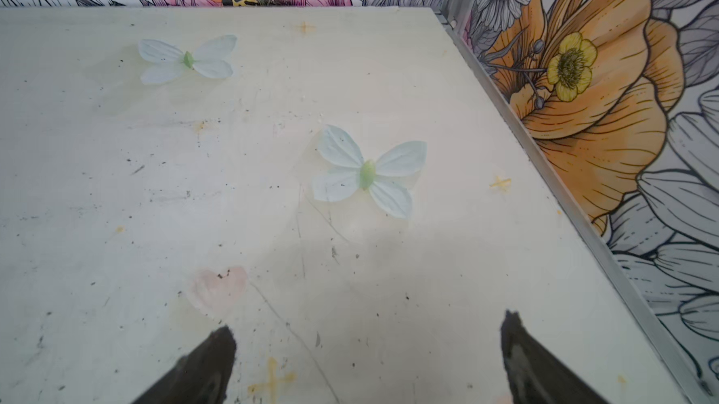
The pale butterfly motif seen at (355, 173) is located 157mm from the end effector's fingertips.
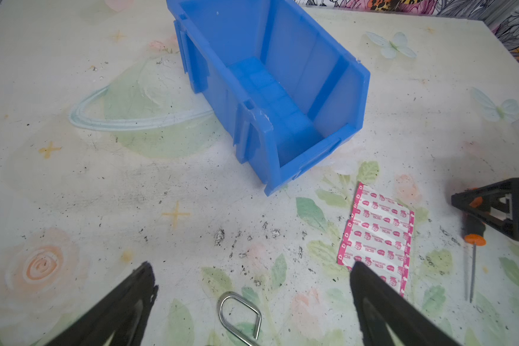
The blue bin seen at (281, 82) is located 319mm from the end effector's fingertips.
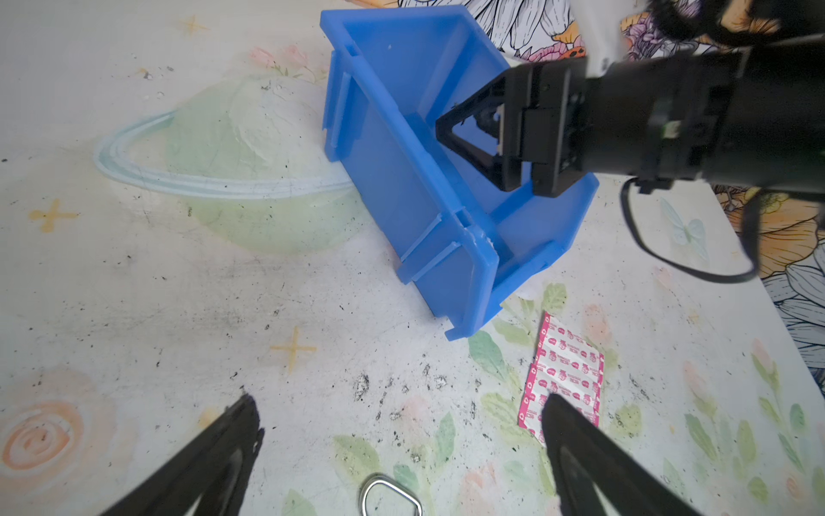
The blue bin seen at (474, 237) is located 109mm from the end effector's fingertips.
